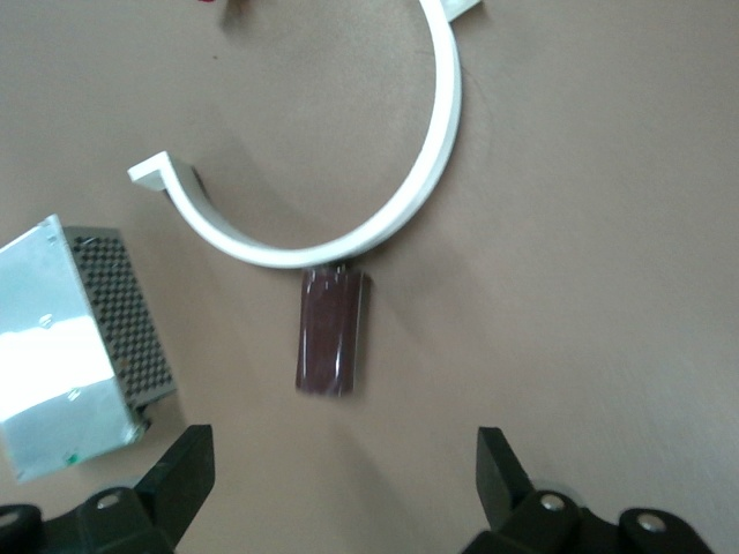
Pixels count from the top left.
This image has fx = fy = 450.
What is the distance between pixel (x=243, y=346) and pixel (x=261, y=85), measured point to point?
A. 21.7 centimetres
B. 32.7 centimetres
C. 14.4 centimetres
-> C
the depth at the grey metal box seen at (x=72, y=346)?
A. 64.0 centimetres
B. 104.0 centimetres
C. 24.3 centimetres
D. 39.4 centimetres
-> C
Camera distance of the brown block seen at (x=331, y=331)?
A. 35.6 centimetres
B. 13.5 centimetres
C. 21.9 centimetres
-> C
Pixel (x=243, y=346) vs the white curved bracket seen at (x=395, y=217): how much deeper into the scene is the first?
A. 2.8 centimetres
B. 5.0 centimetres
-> B
